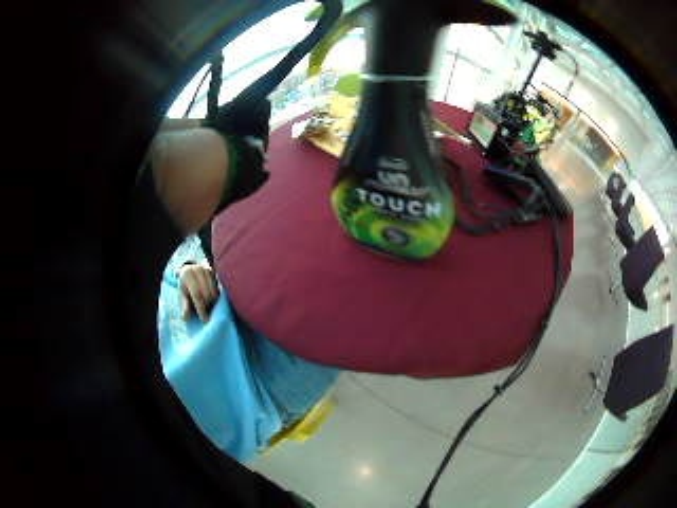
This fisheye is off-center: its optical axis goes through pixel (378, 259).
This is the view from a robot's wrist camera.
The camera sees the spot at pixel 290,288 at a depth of 18.1 cm.
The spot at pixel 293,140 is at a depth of 33.5 cm.
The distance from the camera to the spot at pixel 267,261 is 19.7 cm.
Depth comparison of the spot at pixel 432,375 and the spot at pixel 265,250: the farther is the spot at pixel 265,250.
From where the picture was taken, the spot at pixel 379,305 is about 17.2 cm away.
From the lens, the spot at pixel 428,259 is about 19.2 cm away.
